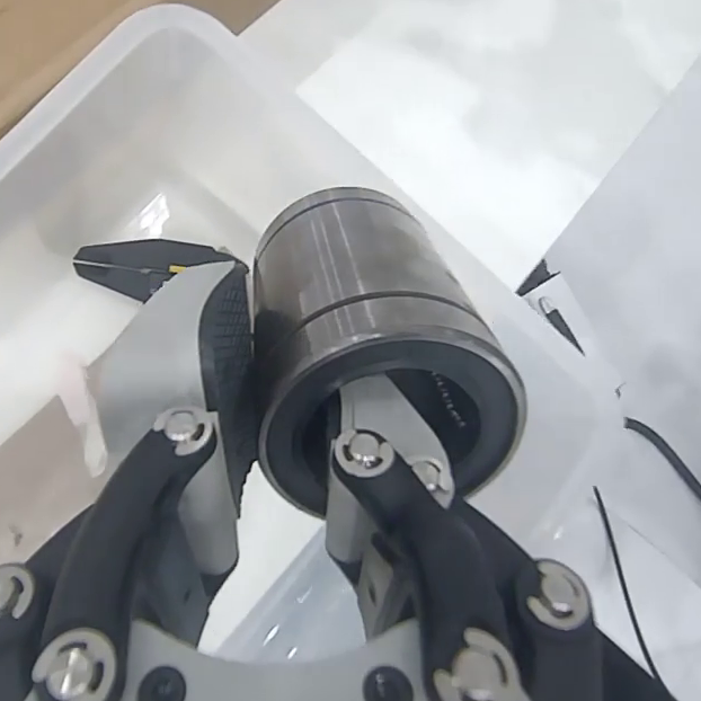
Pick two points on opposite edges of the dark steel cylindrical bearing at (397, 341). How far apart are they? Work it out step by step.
Physical size ≈ 5.1 cm
Endpoints: (251, 363), (490, 328)
Size in the image = √((490 − 251)² + (363 − 328)²) = 242 px
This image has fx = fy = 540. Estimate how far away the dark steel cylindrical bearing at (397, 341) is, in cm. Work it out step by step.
Depth = focal length × physical size ÷ size in the image = 540 × 5.1 ÷ 242 = 11.4 cm
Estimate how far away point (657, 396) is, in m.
1.016
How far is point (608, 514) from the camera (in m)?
0.677
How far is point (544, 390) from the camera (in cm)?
17.6
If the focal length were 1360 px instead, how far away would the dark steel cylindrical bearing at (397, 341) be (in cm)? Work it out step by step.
Depth = focal length × physical size ÷ size in the image = 1360 × 5.1 ÷ 242 = 28.7 cm
